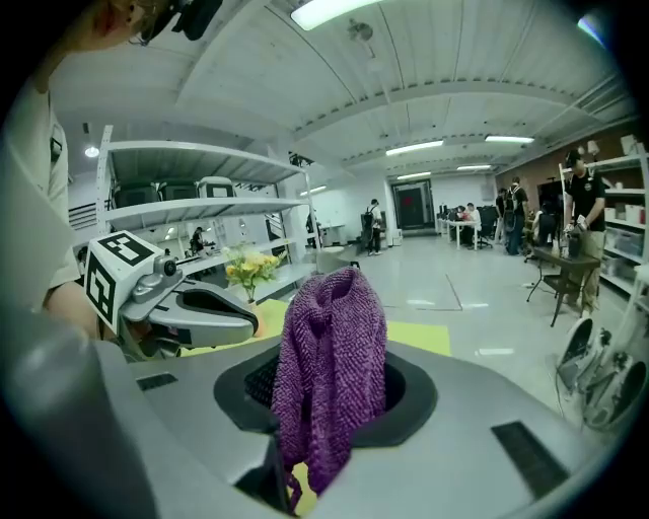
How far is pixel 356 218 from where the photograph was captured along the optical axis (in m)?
5.162

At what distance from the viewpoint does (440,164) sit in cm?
402.7

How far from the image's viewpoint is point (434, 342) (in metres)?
0.336

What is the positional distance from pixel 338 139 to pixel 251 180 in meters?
2.147

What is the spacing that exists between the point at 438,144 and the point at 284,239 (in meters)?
3.396

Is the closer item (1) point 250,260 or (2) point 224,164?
(1) point 250,260

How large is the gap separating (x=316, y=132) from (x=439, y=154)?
391.3cm

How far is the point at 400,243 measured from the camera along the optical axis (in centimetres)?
512.8

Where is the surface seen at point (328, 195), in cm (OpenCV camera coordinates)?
(5.9, -229.2, 527.0)

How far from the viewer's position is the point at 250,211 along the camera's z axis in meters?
1.653

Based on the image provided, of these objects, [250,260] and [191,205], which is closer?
[250,260]

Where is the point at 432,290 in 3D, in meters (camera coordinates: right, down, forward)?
(1.569, 0.470, 1.981)

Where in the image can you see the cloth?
(330, 375)

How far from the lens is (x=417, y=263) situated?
3.155 metres

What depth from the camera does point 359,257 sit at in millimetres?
4463

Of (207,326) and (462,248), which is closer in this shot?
(207,326)

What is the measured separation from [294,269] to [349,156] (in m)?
3.516

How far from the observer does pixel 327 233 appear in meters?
5.588
